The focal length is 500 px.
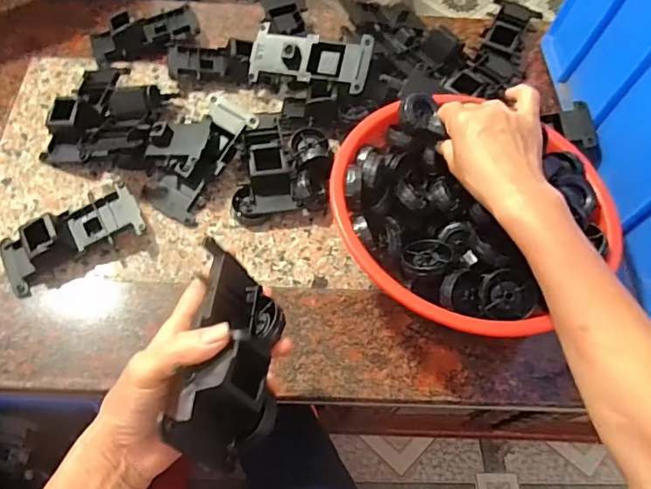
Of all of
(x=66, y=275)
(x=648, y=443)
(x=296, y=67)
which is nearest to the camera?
(x=648, y=443)

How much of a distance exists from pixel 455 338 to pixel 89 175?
0.446 metres

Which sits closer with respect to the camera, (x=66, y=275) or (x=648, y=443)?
(x=648, y=443)

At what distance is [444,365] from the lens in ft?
1.670

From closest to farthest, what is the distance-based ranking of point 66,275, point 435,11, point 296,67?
point 66,275 → point 296,67 → point 435,11

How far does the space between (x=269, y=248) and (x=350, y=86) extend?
22.5 cm

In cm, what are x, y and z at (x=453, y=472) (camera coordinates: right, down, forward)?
(26.2, 47.4, 106.5)

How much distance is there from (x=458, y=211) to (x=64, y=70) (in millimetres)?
541

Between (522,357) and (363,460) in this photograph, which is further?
(363,460)

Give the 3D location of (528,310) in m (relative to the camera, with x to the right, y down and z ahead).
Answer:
(0.176, 0.058, 0.457)

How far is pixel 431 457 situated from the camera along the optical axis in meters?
1.072

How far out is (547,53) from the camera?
749mm

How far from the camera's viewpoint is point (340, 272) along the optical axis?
547 mm

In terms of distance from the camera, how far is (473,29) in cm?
78.3

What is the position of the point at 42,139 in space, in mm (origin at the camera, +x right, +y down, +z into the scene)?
(-347, -128, 580)

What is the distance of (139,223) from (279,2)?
1.445ft

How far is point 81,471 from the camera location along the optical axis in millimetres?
294

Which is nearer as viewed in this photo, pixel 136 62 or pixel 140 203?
pixel 140 203

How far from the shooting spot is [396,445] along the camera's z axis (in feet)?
3.518

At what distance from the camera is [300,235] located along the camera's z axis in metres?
0.562

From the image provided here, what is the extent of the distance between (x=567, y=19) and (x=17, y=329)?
78.8cm

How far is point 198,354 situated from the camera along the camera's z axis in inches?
11.57

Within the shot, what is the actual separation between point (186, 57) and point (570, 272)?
0.533m
